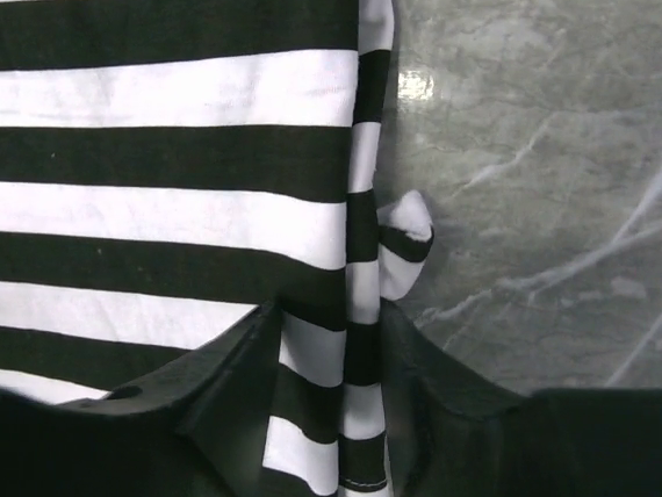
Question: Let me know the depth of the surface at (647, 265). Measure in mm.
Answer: About 118 millimetres.

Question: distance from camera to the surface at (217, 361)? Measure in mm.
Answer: 93 millimetres, roughly.

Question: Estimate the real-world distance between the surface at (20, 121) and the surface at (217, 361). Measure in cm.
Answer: That's roughly 13 centimetres.

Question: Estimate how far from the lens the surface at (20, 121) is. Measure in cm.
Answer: Depth: 16 centimetres.

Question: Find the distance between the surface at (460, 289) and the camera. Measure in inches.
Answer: Looks like 5 inches.

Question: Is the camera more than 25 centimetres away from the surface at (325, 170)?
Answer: No

